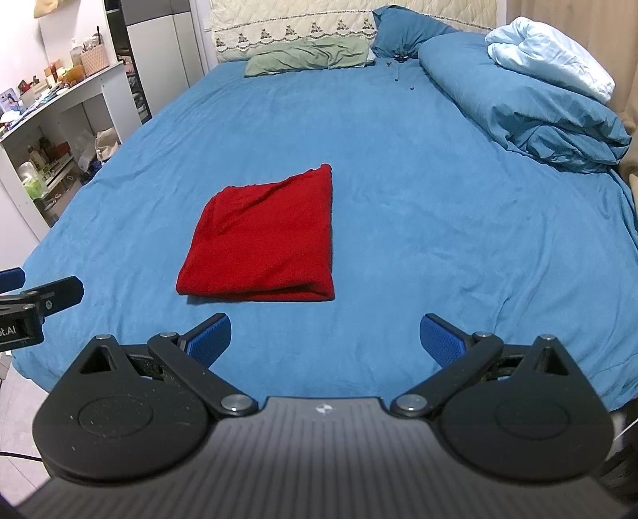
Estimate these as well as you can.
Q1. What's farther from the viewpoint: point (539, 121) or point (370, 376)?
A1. point (539, 121)

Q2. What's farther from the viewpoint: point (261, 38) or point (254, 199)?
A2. point (261, 38)

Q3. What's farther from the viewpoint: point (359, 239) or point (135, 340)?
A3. point (359, 239)

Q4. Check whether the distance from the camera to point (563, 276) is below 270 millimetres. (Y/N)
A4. N

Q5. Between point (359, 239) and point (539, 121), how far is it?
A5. 591 millimetres

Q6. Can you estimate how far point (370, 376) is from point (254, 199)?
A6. 383 millimetres

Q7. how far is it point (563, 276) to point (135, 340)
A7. 716 millimetres

